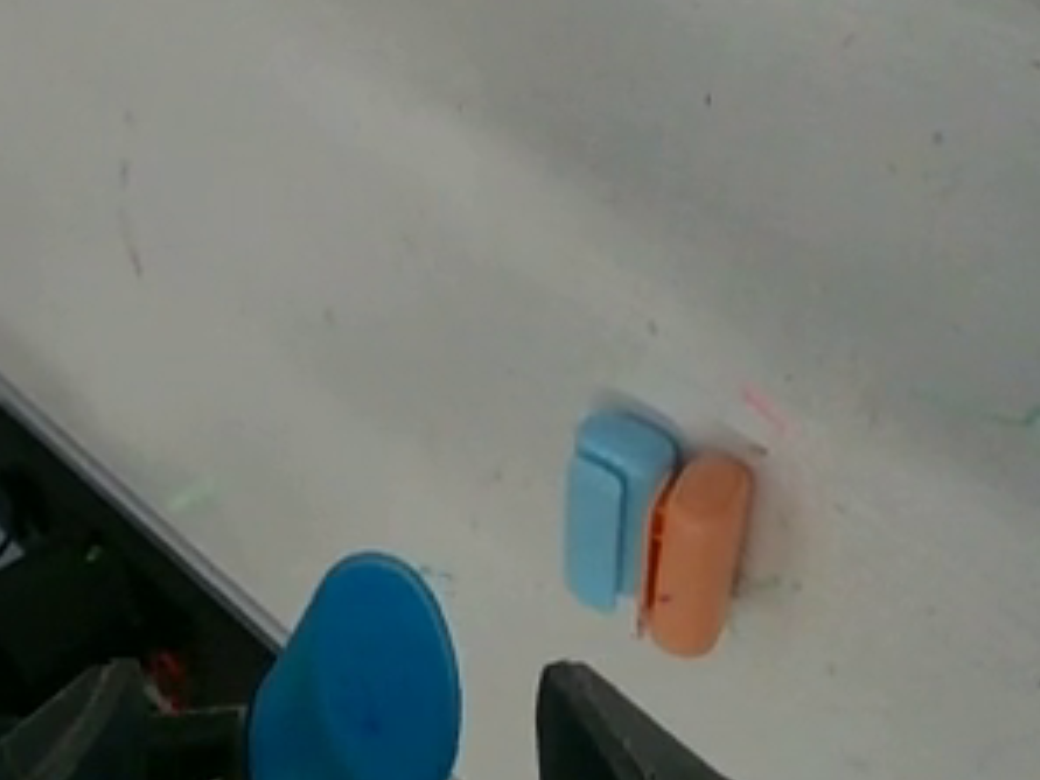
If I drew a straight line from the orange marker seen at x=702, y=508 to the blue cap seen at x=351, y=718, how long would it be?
15.7 centimetres

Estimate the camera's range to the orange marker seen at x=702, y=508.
28.0 centimetres

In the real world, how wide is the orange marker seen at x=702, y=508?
1.8 centimetres

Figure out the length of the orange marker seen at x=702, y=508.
4.4 centimetres

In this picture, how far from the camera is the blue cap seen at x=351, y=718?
14.0 centimetres

